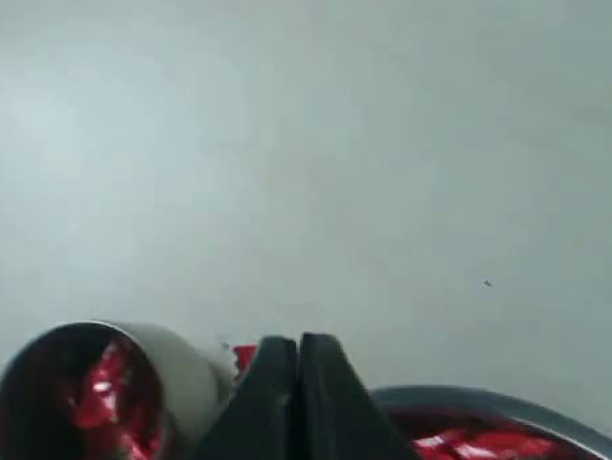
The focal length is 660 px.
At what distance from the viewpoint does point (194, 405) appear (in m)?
0.251

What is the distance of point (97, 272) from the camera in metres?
0.328

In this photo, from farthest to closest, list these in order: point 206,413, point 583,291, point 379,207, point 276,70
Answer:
point 276,70 → point 379,207 → point 583,291 → point 206,413

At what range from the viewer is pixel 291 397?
0.306ft

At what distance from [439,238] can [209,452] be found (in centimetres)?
24.0

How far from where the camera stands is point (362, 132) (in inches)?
12.81

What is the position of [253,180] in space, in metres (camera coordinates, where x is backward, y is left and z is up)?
(-0.328, 0.026, 0.025)

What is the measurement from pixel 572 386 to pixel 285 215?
147 millimetres

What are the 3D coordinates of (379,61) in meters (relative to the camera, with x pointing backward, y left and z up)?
(-0.334, -0.038, 0.086)

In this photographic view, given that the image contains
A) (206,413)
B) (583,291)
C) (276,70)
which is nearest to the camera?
(206,413)

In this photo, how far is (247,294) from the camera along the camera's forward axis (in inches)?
12.34

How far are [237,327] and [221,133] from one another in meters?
0.100

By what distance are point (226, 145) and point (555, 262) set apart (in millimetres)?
166

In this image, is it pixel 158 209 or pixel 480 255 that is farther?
pixel 158 209

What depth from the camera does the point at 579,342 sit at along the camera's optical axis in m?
0.285

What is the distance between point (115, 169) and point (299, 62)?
11.0 centimetres

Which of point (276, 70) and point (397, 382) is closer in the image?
point (397, 382)

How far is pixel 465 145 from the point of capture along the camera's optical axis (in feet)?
1.035

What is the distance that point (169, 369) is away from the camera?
237mm

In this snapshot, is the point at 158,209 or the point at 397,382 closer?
the point at 397,382

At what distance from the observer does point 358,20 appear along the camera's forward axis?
0.342m

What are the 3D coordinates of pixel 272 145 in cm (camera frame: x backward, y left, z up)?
(-33.1, 1.7, 4.3)

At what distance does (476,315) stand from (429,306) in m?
0.021
